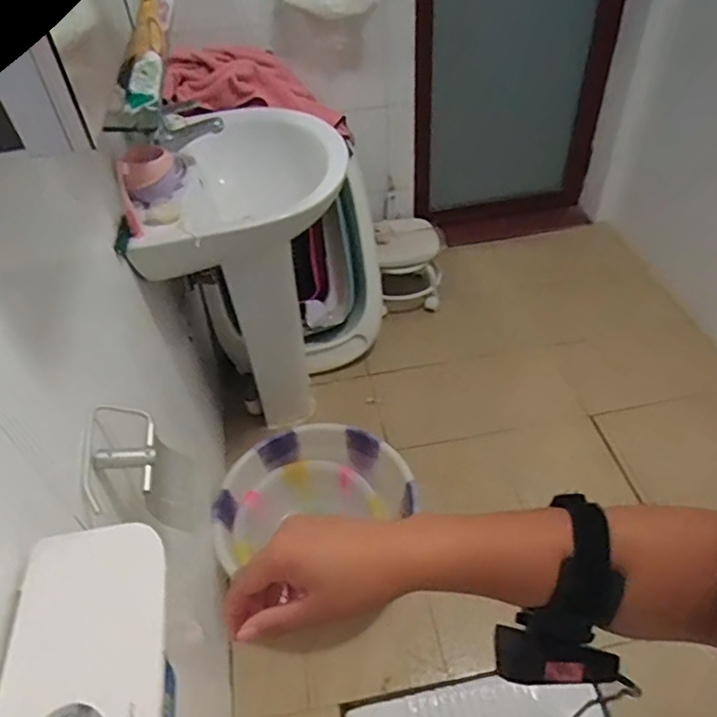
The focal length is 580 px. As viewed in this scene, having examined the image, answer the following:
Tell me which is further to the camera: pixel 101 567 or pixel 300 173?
pixel 300 173

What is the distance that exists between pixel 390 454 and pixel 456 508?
249 mm

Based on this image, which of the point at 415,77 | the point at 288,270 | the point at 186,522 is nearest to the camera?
the point at 186,522

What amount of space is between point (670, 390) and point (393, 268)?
799mm

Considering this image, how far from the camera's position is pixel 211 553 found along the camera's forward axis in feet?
3.950

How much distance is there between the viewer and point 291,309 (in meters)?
1.417

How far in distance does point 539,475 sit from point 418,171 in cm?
97.3

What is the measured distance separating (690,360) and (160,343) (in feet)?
4.037

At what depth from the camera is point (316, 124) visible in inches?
44.57

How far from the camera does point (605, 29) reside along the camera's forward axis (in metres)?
1.661

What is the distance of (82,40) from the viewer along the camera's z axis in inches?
49.05

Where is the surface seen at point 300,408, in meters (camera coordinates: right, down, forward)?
(-0.154, 0.134, 1.565)

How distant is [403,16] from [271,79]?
406mm

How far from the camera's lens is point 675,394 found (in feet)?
4.978

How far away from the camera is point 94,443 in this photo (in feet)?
2.446

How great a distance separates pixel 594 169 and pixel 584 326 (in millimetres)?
792

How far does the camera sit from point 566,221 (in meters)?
1.737

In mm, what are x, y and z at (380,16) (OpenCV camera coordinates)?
(55, -846, 1445)

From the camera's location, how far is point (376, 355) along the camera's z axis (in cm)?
167.5

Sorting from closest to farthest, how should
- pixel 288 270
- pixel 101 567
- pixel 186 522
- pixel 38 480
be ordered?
1. pixel 101 567
2. pixel 38 480
3. pixel 186 522
4. pixel 288 270

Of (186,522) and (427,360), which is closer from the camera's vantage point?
(186,522)

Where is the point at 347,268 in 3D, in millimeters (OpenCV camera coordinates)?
(-29, -248, 1616)

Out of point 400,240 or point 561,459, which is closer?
point 561,459
